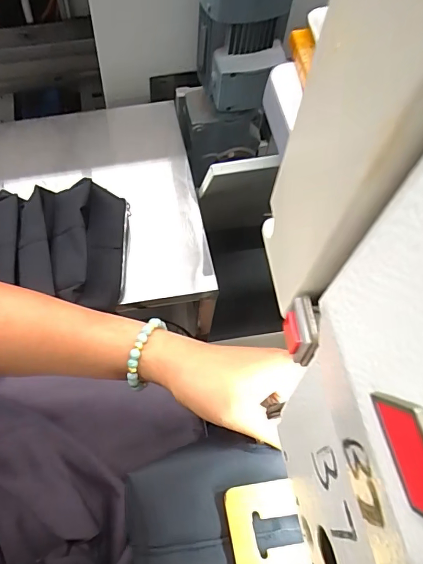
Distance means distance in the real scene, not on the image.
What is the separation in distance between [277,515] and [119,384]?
28.4cm

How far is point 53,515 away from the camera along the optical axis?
15.92 inches

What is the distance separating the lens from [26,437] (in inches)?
15.75

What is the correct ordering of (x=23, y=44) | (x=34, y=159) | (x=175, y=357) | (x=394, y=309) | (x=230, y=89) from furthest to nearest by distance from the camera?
(x=23, y=44) → (x=34, y=159) → (x=230, y=89) → (x=175, y=357) → (x=394, y=309)

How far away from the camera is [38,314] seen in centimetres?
31.7

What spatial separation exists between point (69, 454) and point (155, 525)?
0.25 m

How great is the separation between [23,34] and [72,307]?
1.31 m

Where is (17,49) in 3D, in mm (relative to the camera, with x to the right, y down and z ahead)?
(-597, -697, 1309)

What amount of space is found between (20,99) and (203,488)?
1.41 meters

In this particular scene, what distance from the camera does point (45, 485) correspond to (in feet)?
1.32

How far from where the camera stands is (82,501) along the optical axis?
16.91 inches

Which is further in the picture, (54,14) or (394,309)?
(54,14)

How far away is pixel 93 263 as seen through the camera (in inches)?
28.45

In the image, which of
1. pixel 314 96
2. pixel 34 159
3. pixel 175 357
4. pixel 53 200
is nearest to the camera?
pixel 314 96

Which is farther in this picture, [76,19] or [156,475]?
[76,19]

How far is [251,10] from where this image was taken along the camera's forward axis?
0.72 metres

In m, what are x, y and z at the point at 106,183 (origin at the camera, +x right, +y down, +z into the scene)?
(-0.202, -0.182, 0.801)

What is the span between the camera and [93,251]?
711 millimetres

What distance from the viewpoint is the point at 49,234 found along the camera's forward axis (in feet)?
2.20

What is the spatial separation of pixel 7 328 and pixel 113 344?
92mm

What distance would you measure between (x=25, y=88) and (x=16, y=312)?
1223 mm

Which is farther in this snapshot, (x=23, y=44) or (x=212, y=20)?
(x=23, y=44)

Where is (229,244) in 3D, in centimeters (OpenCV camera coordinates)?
(4.9, -10.8, 135.7)
